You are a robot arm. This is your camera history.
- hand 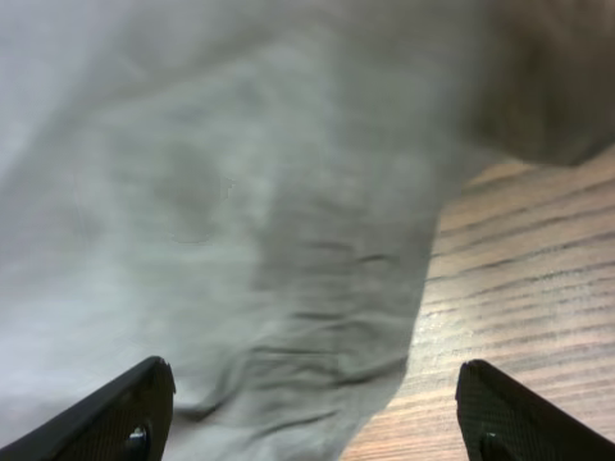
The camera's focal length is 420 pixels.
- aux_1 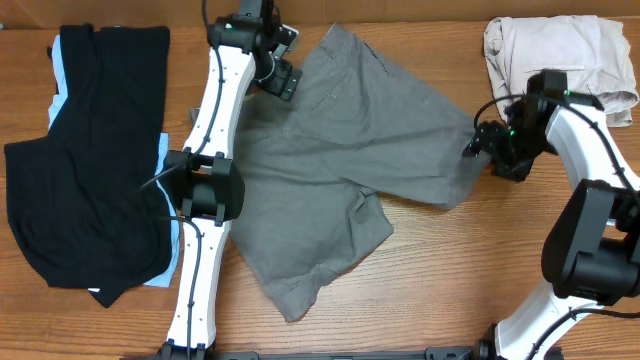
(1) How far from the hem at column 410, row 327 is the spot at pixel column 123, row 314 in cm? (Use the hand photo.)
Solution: 13.8
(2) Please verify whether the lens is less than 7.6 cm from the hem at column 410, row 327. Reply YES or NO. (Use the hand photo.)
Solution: NO
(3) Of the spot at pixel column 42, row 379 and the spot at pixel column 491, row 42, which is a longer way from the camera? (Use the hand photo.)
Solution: spot at pixel column 42, row 379
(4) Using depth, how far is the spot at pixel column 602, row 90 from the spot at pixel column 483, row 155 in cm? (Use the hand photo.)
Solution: 3.3
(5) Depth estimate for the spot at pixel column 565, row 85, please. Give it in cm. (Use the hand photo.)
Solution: 11.0
